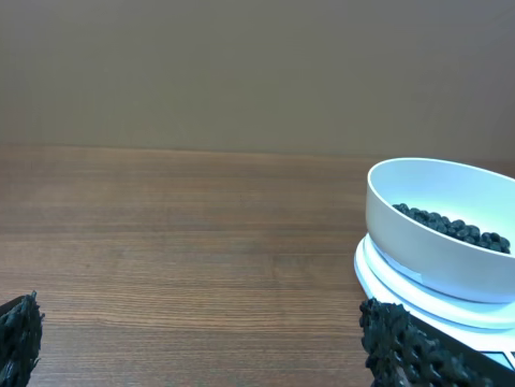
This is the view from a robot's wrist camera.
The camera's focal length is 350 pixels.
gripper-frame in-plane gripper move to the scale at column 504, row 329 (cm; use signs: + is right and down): [+23, +14]
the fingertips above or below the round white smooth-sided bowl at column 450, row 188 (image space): below
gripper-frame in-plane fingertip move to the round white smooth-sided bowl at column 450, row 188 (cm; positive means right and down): [+25, +8]
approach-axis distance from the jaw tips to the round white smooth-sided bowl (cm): 26
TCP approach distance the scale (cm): 13
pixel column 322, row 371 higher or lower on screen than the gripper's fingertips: lower
